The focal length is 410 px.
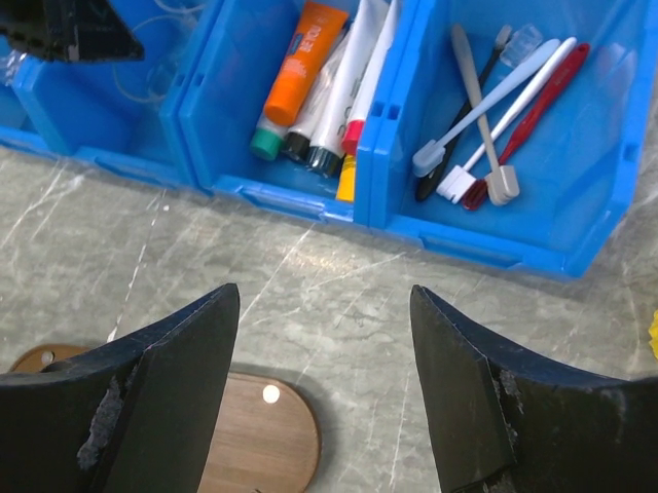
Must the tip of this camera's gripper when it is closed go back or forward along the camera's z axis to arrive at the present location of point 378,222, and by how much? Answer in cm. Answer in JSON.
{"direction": "forward", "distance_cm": 15.6}

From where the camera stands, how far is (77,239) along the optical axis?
0.428m

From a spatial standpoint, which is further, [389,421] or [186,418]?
[389,421]

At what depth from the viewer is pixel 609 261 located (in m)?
0.322

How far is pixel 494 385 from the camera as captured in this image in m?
0.070

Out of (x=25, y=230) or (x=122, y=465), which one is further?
(x=25, y=230)

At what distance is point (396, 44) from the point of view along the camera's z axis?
0.277 metres

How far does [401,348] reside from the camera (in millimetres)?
339

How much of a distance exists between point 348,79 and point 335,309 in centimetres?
20.2

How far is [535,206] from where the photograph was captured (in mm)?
341

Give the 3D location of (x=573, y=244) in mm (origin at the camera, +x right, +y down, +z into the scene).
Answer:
(160, 0, 270)

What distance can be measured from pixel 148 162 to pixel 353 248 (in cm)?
20.0

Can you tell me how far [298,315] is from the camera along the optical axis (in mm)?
362

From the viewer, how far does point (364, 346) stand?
345mm

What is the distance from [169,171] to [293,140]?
11.3 cm

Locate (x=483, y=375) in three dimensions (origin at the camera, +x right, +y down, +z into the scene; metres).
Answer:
(0.027, 0.024, 0.073)

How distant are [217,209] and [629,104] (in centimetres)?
34.0

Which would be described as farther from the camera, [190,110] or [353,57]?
[353,57]

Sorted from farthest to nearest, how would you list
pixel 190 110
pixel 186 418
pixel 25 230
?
1. pixel 25 230
2. pixel 190 110
3. pixel 186 418

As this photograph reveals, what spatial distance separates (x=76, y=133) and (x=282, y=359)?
0.290m

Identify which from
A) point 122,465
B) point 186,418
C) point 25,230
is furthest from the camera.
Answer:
point 25,230

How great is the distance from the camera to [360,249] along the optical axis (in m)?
0.365

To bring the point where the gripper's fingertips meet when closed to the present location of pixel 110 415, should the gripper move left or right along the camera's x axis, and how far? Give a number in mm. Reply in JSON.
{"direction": "left", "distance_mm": 33}

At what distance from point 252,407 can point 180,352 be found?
0.833 ft

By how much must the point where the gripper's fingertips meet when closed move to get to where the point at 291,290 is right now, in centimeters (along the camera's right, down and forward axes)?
(-3.6, 2.3, 22.0)

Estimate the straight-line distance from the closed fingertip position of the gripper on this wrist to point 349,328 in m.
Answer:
0.210

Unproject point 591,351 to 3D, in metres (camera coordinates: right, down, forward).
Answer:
(0.198, 0.084, 0.311)
